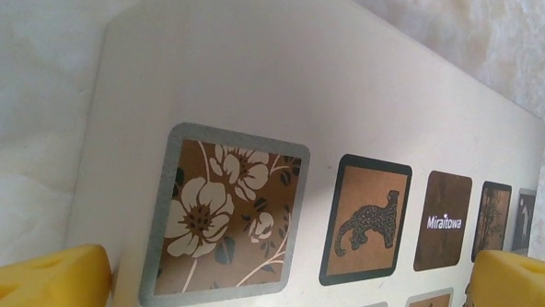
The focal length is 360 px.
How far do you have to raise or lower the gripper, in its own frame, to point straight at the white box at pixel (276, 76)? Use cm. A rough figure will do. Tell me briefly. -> It's 5 centimeters up in the gripper's frame.
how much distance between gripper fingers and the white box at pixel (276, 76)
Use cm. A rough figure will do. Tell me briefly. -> Around 5 centimeters, I'd say.
